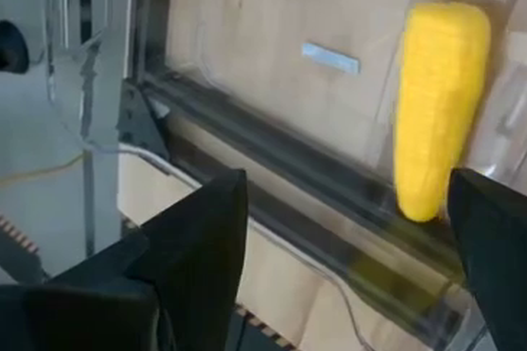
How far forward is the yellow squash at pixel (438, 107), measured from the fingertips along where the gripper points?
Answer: 12.1 cm
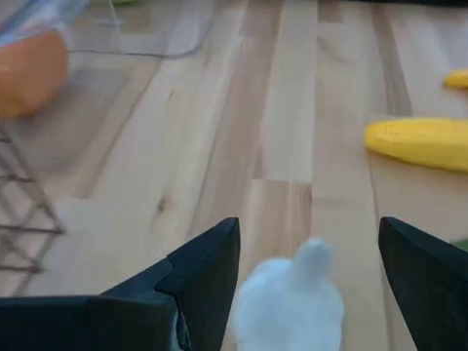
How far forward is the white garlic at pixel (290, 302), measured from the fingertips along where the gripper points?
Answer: 1.5 cm
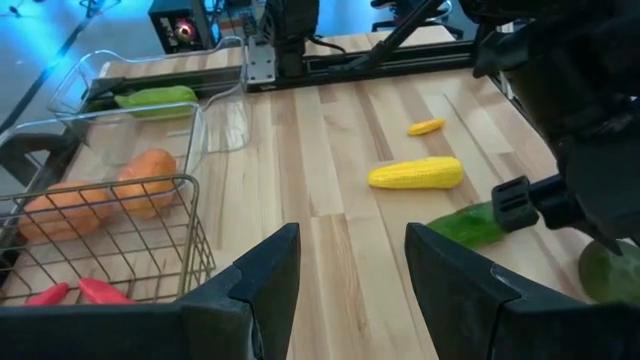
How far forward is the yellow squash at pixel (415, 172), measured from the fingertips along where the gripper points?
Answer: 29.8 cm
